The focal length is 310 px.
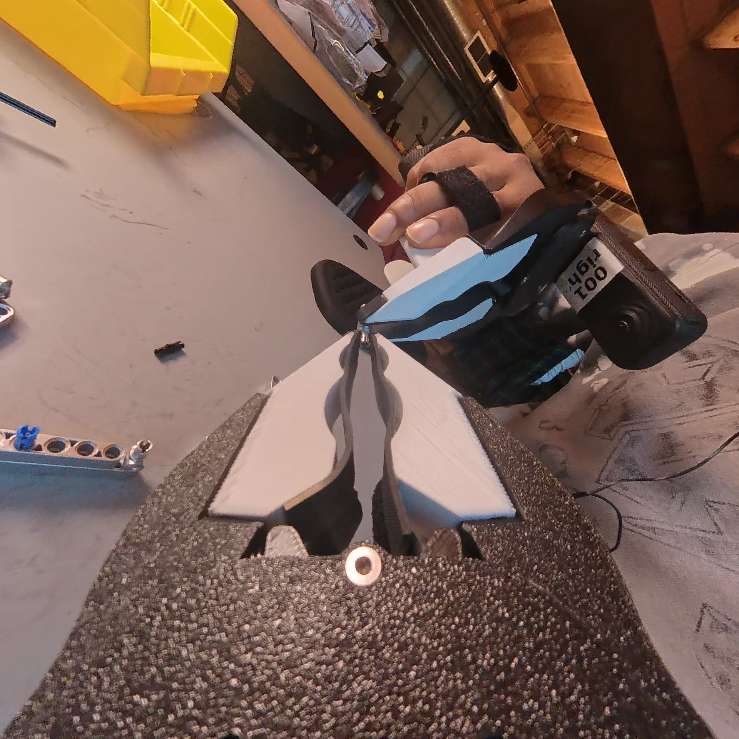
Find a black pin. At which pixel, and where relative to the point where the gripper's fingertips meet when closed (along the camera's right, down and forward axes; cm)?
[170, 348], offset (-11.3, 0.2, 2.3)

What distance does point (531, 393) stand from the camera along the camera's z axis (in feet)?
1.781

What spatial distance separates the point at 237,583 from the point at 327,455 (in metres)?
0.032

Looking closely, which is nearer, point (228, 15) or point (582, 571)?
point (582, 571)

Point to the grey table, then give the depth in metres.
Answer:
(159, 240), 0.226 metres

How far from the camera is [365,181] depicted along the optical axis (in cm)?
62.3

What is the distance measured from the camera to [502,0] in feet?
14.910

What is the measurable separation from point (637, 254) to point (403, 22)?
691.8 centimetres

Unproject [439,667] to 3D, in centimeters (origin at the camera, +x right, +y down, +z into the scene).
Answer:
(0.9, 4.0, 4.2)

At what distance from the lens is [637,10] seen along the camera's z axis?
2658mm

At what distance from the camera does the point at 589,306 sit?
0.656ft

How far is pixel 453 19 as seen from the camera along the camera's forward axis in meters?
4.671

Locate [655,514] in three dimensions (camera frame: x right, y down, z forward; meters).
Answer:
(0.190, 0.096, 0.206)

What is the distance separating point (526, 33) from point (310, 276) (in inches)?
269.58

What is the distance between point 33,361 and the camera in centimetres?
13.2

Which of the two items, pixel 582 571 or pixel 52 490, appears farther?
pixel 52 490

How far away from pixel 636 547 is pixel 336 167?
0.676 m

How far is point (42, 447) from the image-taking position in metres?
0.108

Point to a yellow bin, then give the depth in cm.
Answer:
(131, 48), 24.3 cm

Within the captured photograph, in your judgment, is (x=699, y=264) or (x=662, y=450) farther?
(x=699, y=264)
